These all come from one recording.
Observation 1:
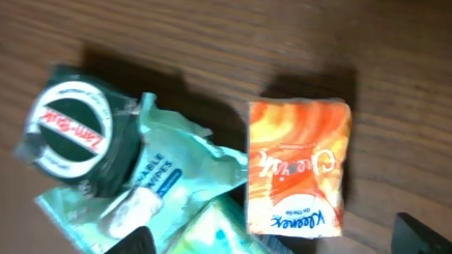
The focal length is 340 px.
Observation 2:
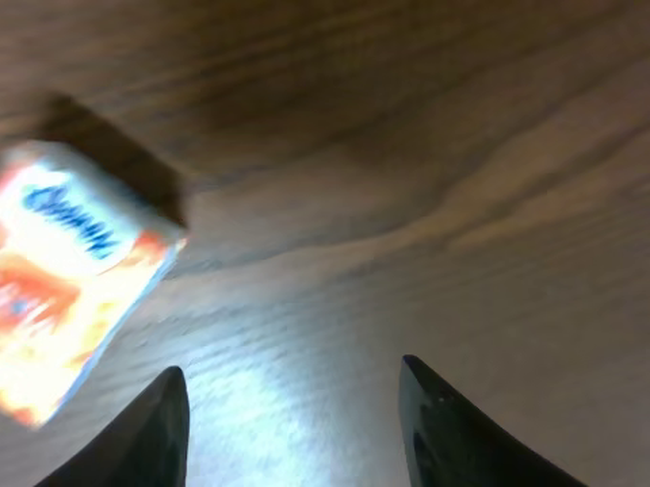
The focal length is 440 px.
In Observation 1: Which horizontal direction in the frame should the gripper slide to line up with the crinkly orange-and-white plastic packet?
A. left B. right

B

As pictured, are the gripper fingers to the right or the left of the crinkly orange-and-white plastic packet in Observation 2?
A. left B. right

B

